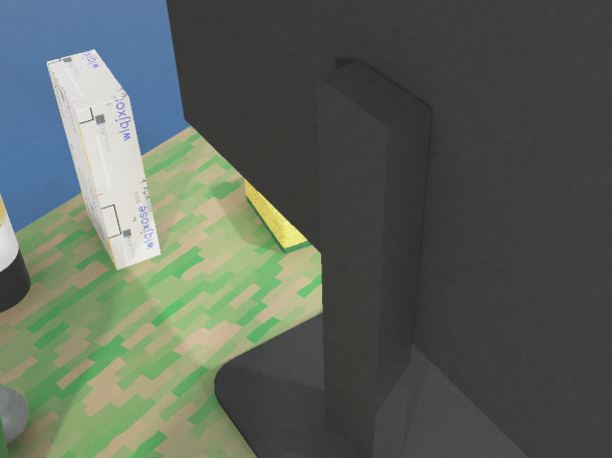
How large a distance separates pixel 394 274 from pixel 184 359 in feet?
0.843

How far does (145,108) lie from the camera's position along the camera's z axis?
260.7 cm

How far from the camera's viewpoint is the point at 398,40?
0.352 metres

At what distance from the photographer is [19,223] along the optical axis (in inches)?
85.59

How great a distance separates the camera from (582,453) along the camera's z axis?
356mm

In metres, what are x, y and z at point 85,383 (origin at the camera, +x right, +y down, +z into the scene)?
(-0.165, 0.116, 0.591)

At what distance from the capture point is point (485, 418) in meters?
0.544

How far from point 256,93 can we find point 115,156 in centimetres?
16.3

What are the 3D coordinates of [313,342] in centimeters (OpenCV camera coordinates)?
(0.6, 8.7, 60.1)

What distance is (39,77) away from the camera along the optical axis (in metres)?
2.785

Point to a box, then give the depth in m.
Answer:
(105,155), 0.609 m

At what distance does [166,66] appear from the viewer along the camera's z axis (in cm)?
281.9

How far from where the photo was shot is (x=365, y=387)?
0.471 metres

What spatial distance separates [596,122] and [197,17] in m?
0.338

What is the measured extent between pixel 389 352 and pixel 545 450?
0.330 feet
